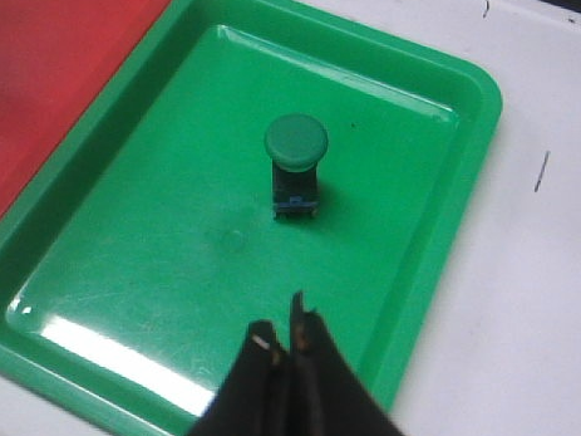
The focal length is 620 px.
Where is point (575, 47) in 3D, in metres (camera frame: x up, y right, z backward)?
(0.139, 0.231, -0.508)

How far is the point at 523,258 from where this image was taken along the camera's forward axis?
1.374 feet

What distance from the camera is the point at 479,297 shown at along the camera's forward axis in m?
0.405

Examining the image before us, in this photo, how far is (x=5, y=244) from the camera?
378 mm

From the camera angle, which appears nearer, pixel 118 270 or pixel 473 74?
pixel 118 270

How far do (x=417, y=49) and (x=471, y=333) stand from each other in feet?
0.685

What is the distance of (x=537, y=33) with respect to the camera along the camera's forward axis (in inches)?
20.20

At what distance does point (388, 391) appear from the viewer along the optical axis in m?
0.347

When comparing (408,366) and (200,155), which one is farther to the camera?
(200,155)

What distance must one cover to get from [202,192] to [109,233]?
0.068 m

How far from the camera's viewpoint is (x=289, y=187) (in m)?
0.390

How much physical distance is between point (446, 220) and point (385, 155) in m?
0.076

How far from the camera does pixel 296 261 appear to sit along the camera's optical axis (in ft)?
1.346

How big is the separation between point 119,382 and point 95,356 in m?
0.023

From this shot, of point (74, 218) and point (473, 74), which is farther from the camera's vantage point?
point (473, 74)

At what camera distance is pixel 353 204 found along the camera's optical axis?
1.414ft

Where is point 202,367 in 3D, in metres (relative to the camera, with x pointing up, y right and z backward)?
(-0.090, -0.053, -0.376)

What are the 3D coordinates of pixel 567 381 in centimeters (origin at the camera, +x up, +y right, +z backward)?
(-9.8, 16.7, -38.3)

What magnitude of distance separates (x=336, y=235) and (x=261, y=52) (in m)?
0.170

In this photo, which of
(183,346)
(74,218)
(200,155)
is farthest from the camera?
(200,155)

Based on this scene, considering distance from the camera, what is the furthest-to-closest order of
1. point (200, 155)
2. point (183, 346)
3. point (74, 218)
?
1. point (200, 155)
2. point (74, 218)
3. point (183, 346)

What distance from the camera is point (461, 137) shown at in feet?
1.459

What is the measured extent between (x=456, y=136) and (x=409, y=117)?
37 mm
